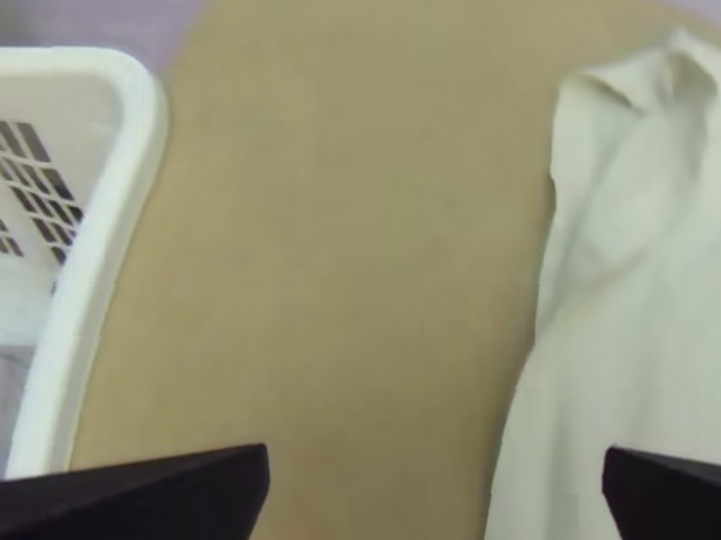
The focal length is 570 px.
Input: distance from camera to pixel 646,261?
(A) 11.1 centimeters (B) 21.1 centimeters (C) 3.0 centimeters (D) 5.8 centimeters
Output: B
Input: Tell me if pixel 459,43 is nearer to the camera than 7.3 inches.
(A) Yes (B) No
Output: B
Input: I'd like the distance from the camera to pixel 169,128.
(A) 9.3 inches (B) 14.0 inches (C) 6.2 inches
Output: A
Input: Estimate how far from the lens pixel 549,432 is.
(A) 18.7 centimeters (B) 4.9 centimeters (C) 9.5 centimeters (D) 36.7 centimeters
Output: A
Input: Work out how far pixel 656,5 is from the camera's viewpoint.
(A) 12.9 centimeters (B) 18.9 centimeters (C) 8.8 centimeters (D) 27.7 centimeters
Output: D
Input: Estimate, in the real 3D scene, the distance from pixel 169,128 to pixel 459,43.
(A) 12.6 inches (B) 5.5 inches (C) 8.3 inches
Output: B
